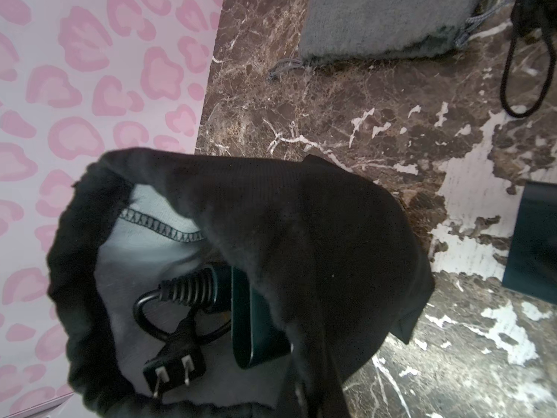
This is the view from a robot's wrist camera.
For the fingers to point right at the fabric at column 366, row 21, the wrist-cam view says move up.
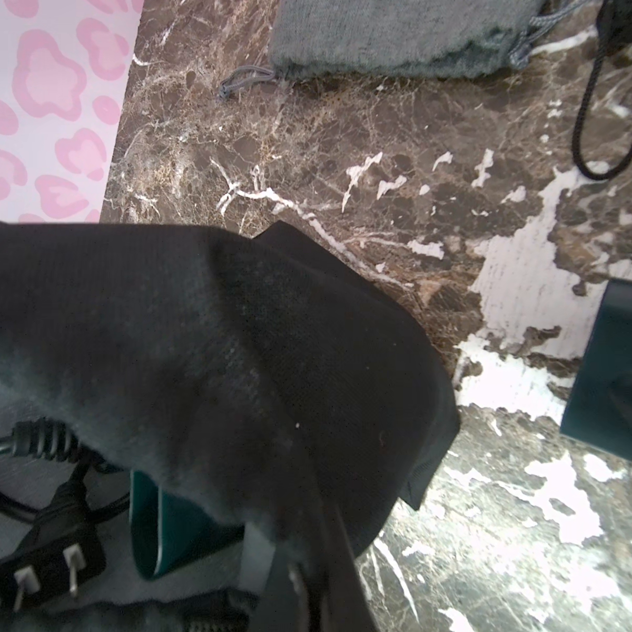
For the fingers to point right at the fabric at column 422, row 38, the wrist-cam view says move up.
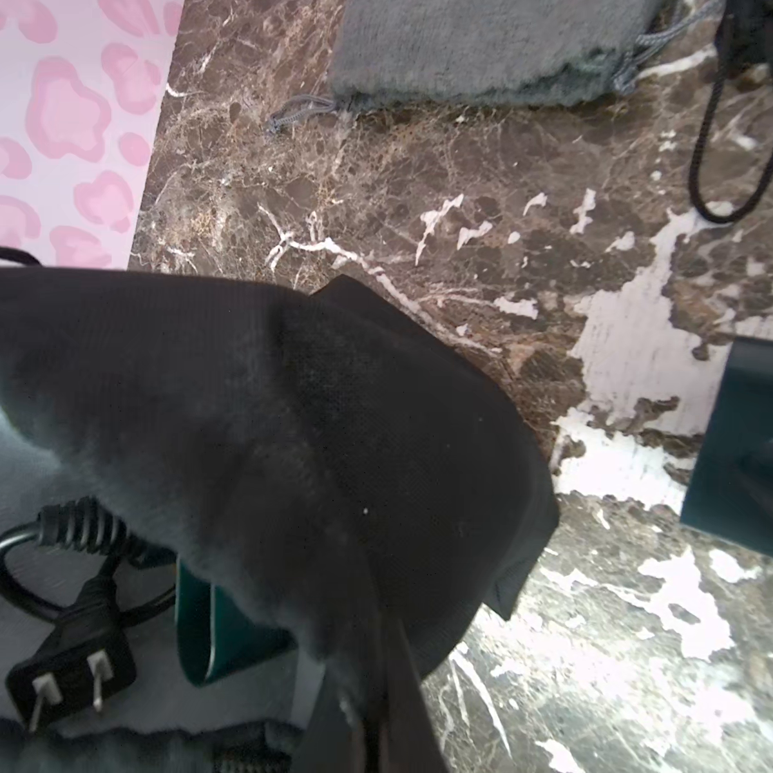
For the fingers to point right at the fabric at column 468, row 52, the wrist-cam view says move up.
